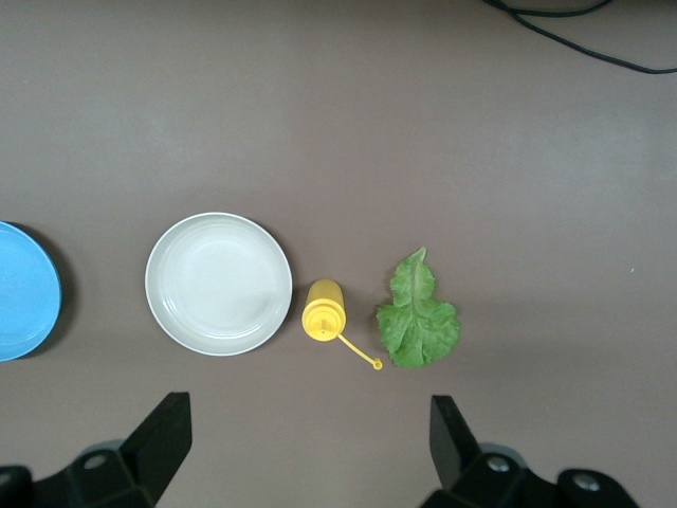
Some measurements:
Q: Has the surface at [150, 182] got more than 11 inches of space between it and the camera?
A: Yes.
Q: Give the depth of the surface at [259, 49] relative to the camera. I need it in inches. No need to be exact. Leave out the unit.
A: 21
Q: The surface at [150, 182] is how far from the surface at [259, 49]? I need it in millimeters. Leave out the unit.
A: 232
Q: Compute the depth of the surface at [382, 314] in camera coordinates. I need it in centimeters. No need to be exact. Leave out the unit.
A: 57
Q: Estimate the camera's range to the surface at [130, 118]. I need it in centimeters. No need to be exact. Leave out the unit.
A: 55
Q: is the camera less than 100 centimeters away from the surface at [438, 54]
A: Yes.
